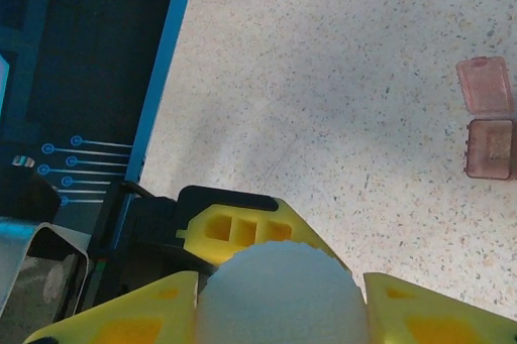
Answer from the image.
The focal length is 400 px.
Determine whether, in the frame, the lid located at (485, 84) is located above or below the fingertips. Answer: The lid located at (485, 84) appears above the fingertips in the frame.
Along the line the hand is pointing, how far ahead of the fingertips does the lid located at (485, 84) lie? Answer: 16.1cm.
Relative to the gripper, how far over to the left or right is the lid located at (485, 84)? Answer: About 12.3cm right.
